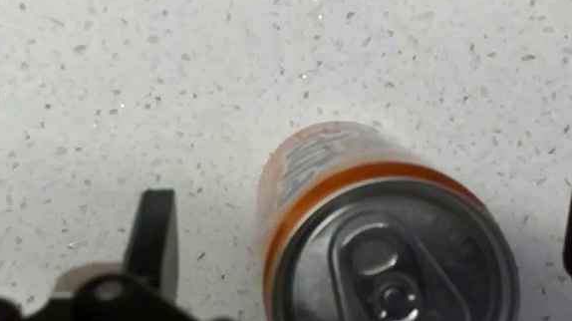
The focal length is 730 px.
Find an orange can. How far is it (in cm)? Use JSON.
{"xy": [391, 268], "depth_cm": 15.7}
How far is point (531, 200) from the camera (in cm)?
25.9
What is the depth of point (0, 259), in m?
0.262
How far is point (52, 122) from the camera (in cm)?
25.6
